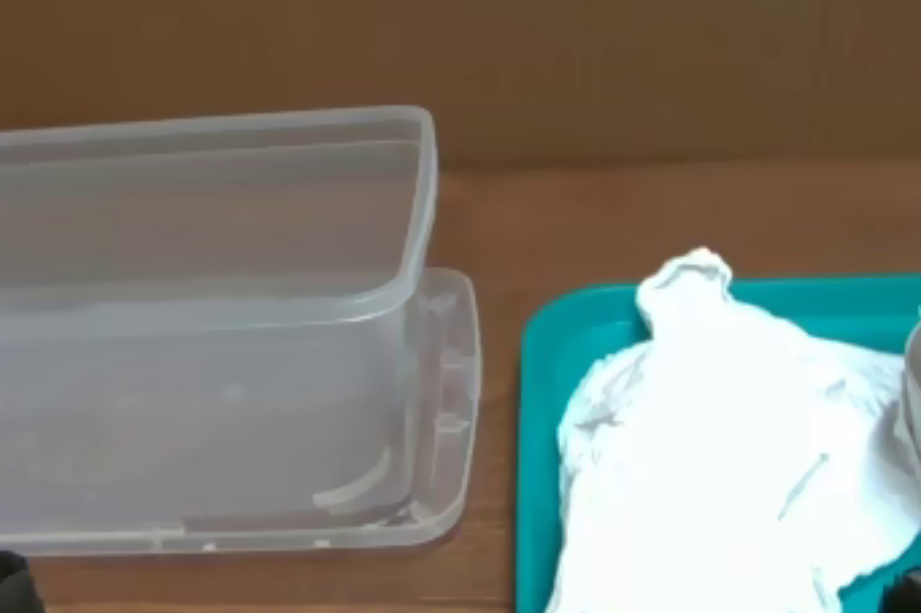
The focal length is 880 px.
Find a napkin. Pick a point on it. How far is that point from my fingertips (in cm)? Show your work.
Where the fingertips would meet: pixel (456, 603), depth ~ 9.5 cm
Napkin: pixel (746, 495), depth ~ 30.1 cm
Ahead = object depth - fingertip depth = 30.1 - 9.5 = 20.6 cm
Right of the fingertips ~ 9.8 cm
Down from the fingertips ~ 3.6 cm
Straight-line distance = sqrt(ahead**2 + right**2 + down**2) = sqrt(20.6**2 + 9.8**2 + 3.6**2) = 23.1 cm
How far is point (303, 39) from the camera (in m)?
0.581
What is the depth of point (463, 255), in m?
0.507
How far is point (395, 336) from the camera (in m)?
0.283
